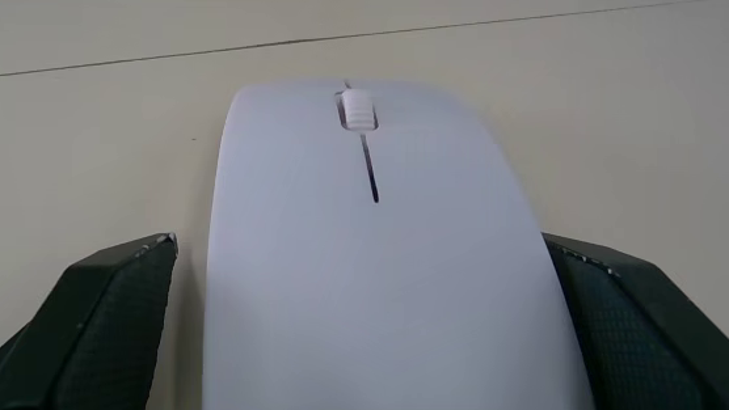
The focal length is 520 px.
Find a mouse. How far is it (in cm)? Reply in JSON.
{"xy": [395, 373], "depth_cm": 7.2}
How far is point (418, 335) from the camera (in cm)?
7.5
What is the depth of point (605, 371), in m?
0.07
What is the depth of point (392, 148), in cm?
10.4
